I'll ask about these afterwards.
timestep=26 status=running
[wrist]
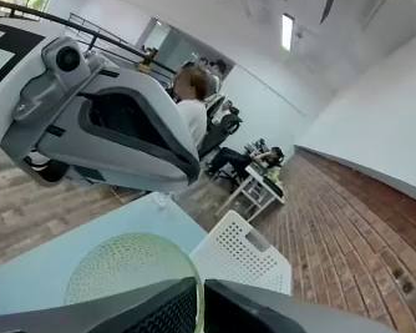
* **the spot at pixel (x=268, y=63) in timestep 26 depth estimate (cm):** 396.0
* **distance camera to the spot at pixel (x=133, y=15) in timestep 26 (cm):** 437.1
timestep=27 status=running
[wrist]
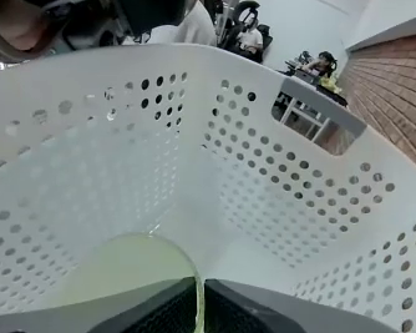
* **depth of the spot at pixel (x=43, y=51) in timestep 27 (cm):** 7.4
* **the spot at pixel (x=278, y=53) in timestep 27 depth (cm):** 330.9
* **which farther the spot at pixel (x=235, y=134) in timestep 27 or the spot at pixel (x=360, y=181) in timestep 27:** spot at pixel (x=235, y=134) in timestep 27
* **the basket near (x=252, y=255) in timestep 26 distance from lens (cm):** 53.6
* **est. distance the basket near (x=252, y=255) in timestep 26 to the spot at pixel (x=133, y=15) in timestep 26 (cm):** 629.4
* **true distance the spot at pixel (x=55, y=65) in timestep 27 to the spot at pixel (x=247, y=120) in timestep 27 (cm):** 16.4
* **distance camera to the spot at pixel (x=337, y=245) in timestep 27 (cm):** 17.6
